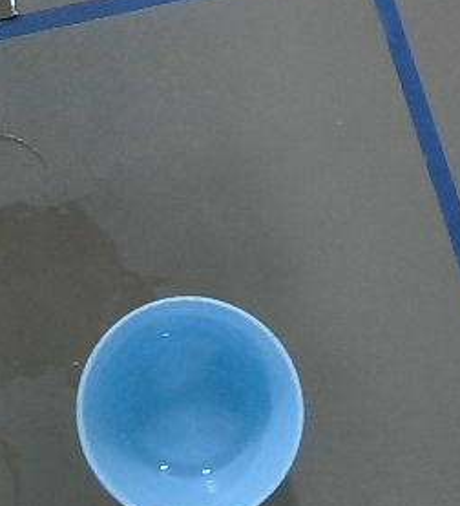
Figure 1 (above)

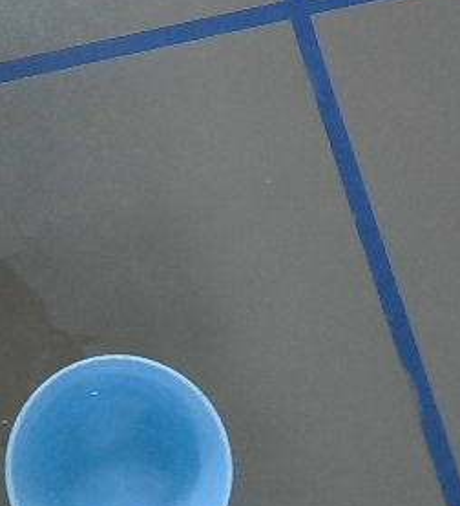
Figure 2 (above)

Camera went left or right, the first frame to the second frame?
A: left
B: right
B: right

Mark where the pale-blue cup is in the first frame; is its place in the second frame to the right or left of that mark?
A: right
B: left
B: left

